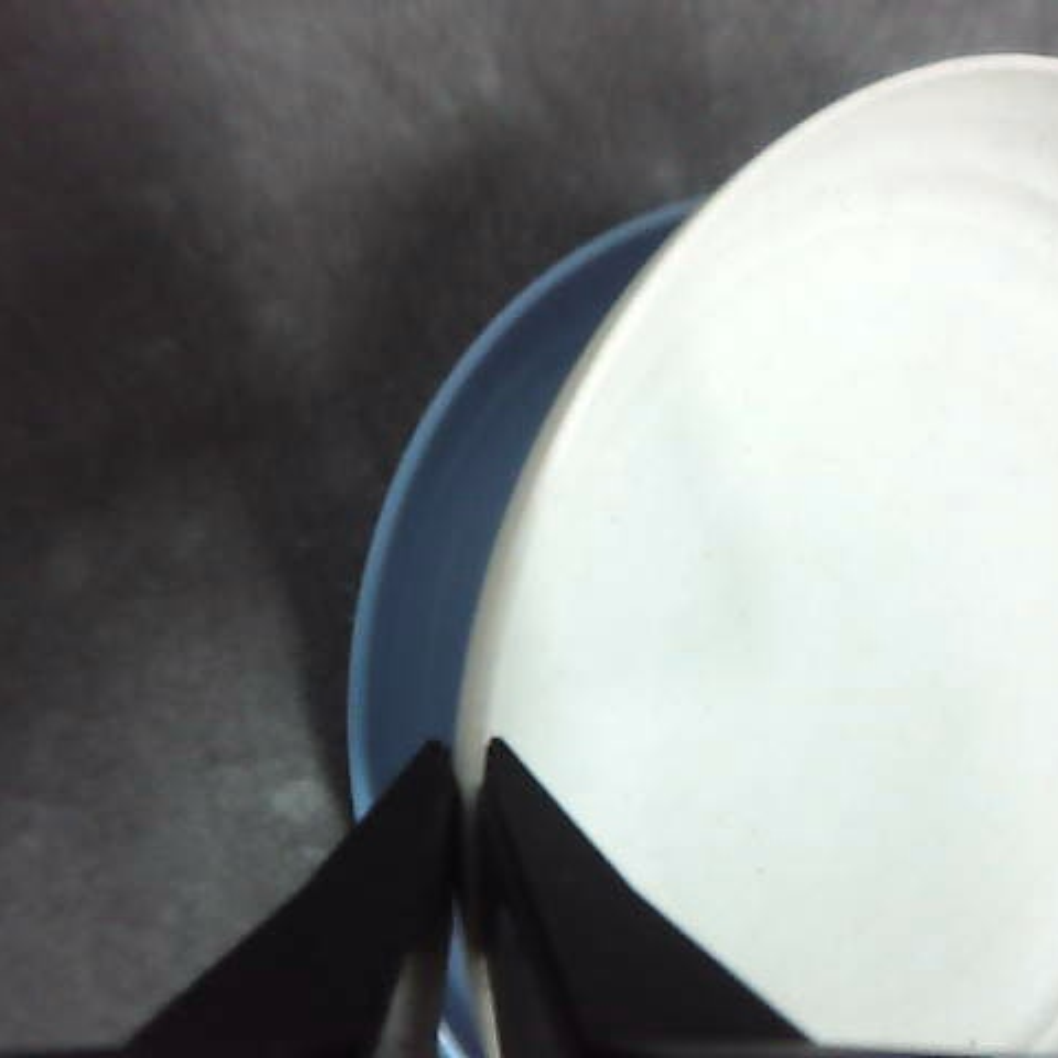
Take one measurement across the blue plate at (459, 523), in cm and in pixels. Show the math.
Actual size ≈ 11.1 cm
Opposite edges: (350, 766), (591, 241)
Apparent size = sqrt((591 - 350)^2 + (766 - 241)^2) = 578 px
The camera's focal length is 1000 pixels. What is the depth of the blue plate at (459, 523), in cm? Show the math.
Depth = focal length * actual size / apparent size = 1000 * 11.1 / 578 = 19.2 cm
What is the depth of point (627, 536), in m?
0.135
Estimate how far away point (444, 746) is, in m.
0.120
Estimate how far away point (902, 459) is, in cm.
16.4
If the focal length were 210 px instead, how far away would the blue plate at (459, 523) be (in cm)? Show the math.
Depth = focal length * actual size / apparent size = 210 * 11.1 / 578 = 4.0 cm
